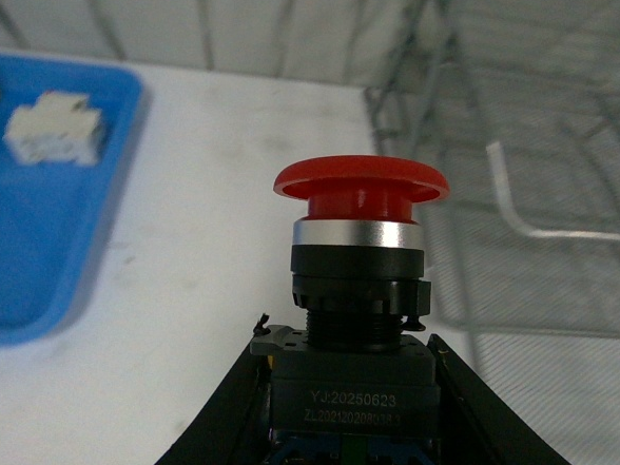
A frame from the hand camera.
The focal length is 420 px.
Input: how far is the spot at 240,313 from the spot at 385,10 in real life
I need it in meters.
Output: 0.353 m.
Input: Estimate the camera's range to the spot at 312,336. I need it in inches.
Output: 3.1 in.
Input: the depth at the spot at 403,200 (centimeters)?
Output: 7.9 cm.
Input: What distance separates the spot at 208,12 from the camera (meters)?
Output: 0.461 m.
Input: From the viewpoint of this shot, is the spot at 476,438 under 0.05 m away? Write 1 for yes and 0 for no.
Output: 0
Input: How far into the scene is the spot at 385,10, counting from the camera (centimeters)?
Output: 45.7 cm.
